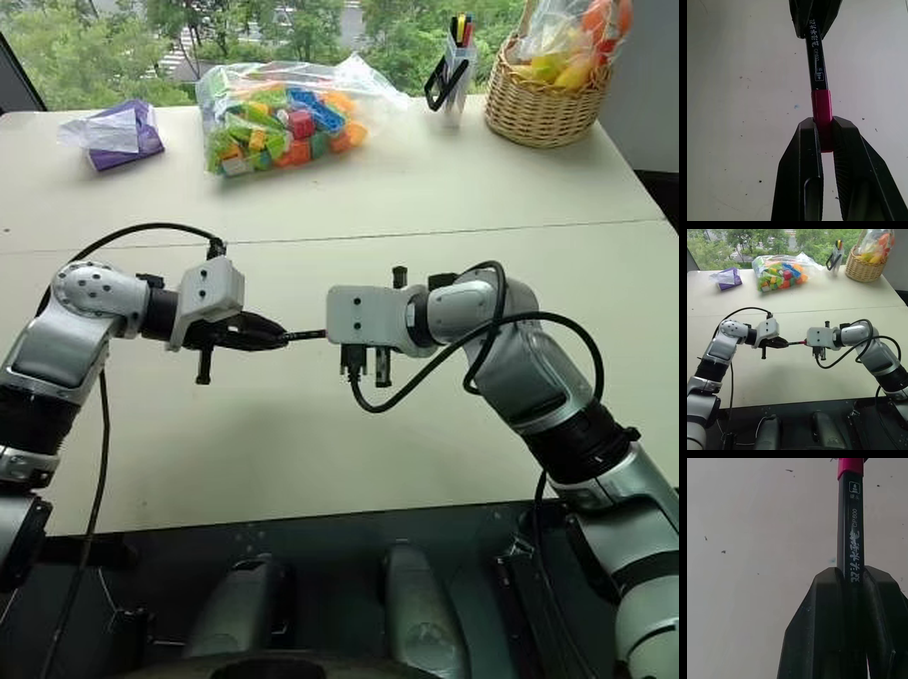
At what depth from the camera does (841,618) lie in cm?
6.6

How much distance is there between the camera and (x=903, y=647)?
58 mm

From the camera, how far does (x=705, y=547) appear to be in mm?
181

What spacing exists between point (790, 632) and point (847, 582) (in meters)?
0.031

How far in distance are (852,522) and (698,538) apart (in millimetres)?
128

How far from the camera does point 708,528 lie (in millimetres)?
187

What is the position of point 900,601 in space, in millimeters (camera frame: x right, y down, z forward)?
(29, 9, 68)

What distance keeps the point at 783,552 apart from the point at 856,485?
0.256 ft

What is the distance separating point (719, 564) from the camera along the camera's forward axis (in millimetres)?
173

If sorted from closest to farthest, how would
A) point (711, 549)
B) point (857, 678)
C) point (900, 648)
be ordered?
point (900, 648) < point (857, 678) < point (711, 549)

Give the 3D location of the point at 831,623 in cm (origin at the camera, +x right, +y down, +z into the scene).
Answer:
(0.9, 1.4, 6.4)

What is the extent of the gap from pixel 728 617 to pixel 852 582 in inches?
3.70

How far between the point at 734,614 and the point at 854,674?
3.74 inches

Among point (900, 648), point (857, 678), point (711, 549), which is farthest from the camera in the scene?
point (711, 549)

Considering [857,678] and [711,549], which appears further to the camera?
[711,549]

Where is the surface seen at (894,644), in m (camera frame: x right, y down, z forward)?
(0.023, 0.018, 0.059)

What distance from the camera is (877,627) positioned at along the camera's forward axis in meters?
0.068

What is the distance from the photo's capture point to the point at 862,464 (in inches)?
4.01

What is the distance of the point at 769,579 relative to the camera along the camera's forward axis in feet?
0.528

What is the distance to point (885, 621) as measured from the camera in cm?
6.4

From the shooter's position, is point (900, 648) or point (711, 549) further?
point (711, 549)

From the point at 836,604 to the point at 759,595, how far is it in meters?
0.095
